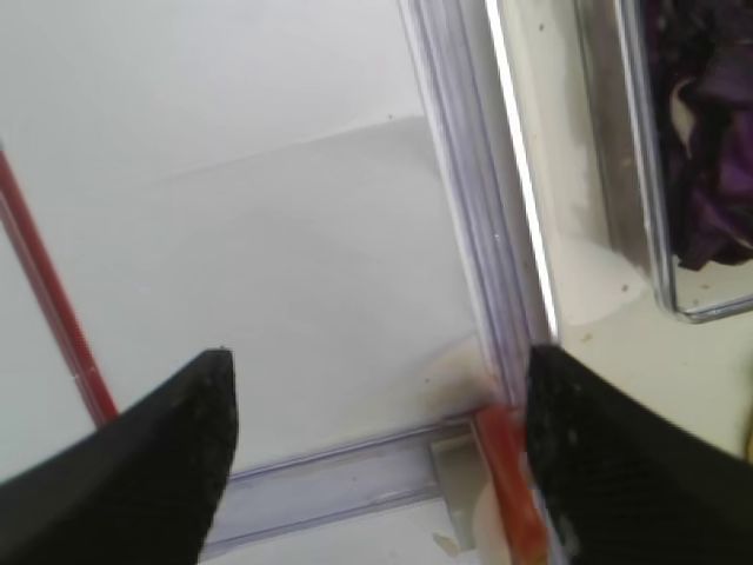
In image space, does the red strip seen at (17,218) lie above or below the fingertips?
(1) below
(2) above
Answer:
(2)
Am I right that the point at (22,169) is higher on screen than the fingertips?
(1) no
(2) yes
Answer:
(2)
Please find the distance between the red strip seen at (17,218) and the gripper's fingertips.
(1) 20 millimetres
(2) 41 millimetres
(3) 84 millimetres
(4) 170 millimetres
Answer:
(4)
